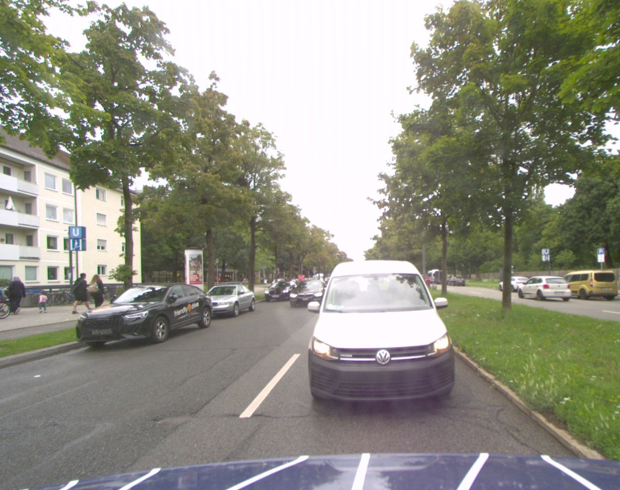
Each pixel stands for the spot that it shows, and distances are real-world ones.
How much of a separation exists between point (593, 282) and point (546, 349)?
57.9ft

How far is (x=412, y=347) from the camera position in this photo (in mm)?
3658

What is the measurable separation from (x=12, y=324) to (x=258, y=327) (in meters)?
9.10

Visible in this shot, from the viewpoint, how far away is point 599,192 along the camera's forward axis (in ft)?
154

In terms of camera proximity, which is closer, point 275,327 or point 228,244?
point 275,327

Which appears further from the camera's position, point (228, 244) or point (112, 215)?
point (228, 244)

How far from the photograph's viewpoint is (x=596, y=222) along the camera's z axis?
47939mm

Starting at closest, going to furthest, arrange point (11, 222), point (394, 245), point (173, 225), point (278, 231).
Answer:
point (173, 225), point (278, 231), point (394, 245), point (11, 222)

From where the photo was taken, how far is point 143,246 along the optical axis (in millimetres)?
56809

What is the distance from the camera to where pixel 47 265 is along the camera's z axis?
37.3m

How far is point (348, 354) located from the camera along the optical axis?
368 cm

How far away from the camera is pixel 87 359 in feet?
29.2

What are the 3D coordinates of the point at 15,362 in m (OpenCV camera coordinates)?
(-6.19, 2.58, 8.47)

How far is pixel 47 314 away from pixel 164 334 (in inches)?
431

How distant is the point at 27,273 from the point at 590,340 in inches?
1645

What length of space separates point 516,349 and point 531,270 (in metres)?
70.3

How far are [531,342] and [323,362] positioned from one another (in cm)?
508

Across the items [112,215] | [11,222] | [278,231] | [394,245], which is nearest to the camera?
[278,231]

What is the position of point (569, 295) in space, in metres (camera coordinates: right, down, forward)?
(13.45, 2.53, 15.95)

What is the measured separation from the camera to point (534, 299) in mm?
19498

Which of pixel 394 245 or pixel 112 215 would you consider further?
pixel 112 215

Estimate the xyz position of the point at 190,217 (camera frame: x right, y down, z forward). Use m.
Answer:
(-5.63, -1.27, 18.61)

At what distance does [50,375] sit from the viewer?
758cm
